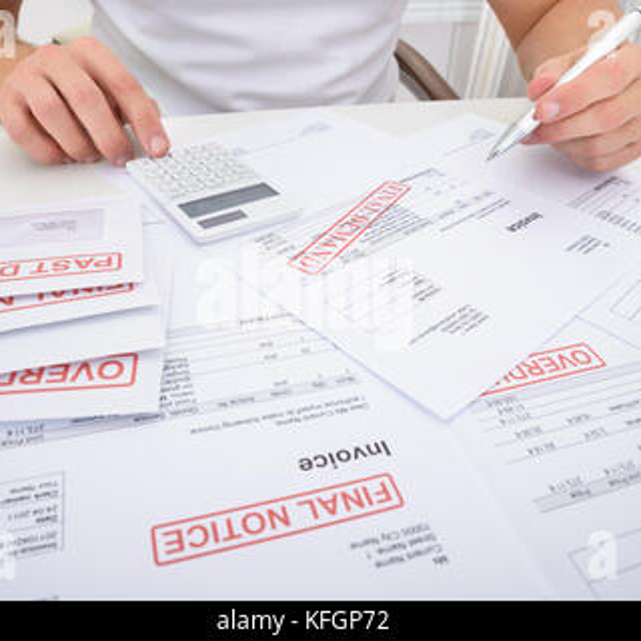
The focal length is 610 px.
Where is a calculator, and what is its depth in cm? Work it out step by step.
Location: (211, 191)
Edge pixels: (127, 165), (295, 215)
Apparent size = √((295 − 127)² + (215 − 165)²) = 175 px
True size ≈ 11.9 cm
Depth = focal length × true size ÷ apparent size = 610 × 11.9 ÷ 175 = 41.5 cm
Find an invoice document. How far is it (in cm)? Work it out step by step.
Location: (429, 269)
Edge pixels: (217, 245), (597, 293)
Apparent size = √((597 − 217)² + (293 − 245)²) = 383 px
True size ≈ 22.1 cm
Depth = focal length × true size ÷ apparent size = 610 × 22.1 ÷ 383 = 35.2 cm
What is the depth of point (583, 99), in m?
0.39
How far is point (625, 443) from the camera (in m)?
0.26
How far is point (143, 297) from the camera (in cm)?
31.1
